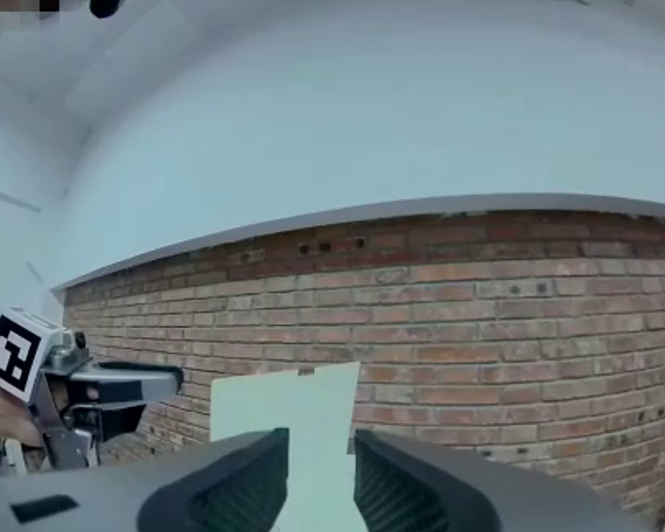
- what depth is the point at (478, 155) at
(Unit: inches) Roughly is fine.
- ~25 inches
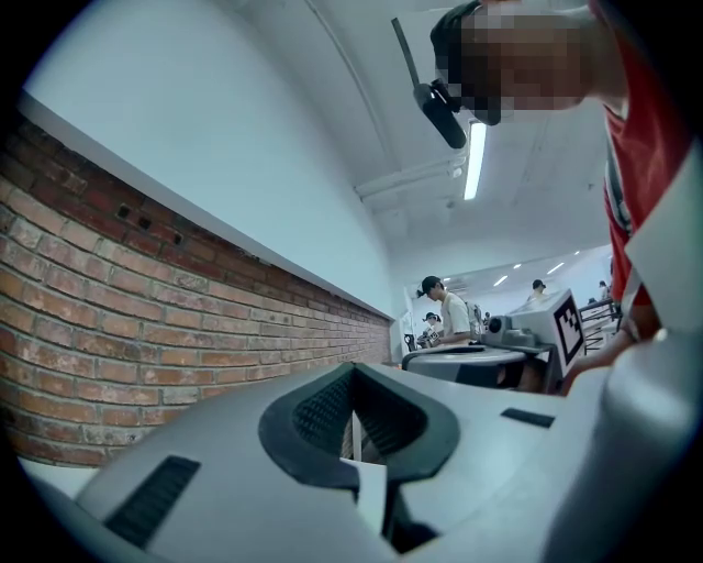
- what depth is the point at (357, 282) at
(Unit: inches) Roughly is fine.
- ~56 inches
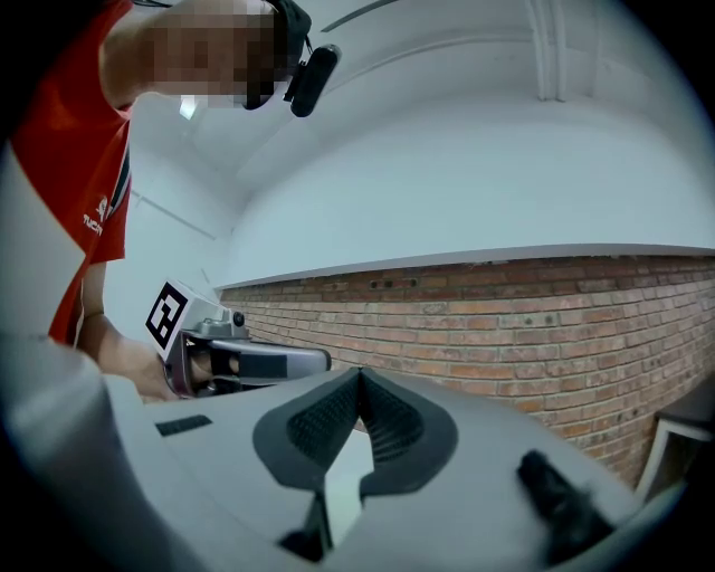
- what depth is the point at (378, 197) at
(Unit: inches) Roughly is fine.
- ~33 inches
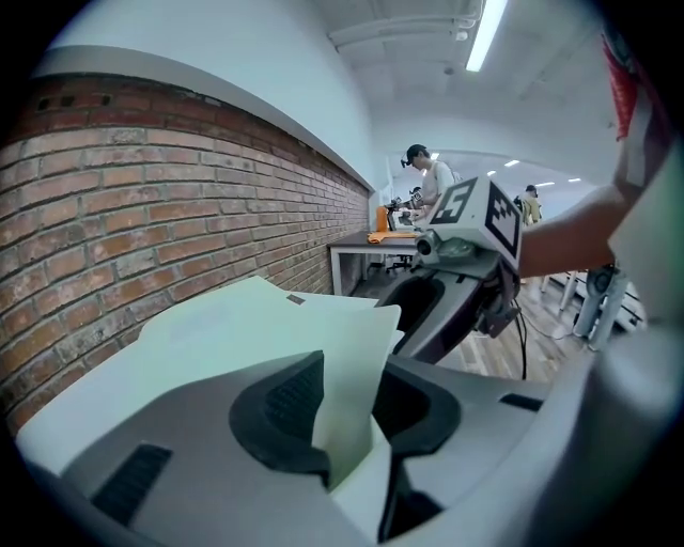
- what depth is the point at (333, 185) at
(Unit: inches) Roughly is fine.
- ~53 inches
